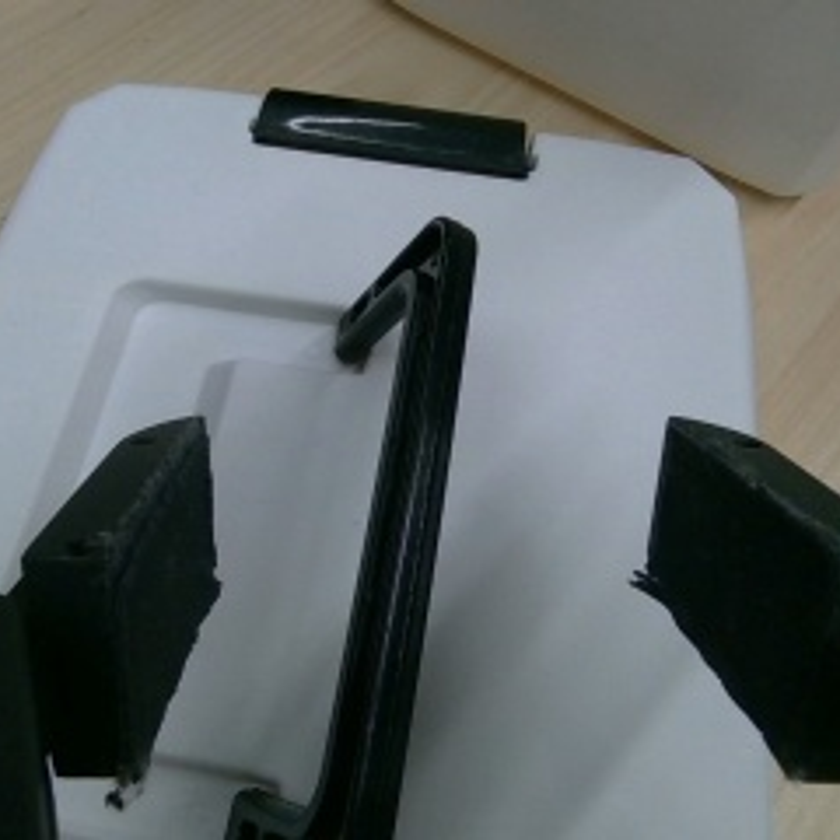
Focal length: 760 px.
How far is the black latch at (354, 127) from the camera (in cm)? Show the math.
Actual size: about 6.7 cm
Edge pixels: (259, 115), (529, 151)
Size in pixels = sqrt((529 - 259)^2 + (151 - 115)^2) = 272 px
Distance from the camera = focal length * actual size / size in pixels = 760 * 6.7 / 272 = 18.7 cm
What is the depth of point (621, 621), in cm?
14.3
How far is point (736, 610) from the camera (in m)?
0.083
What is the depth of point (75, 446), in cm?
15.9
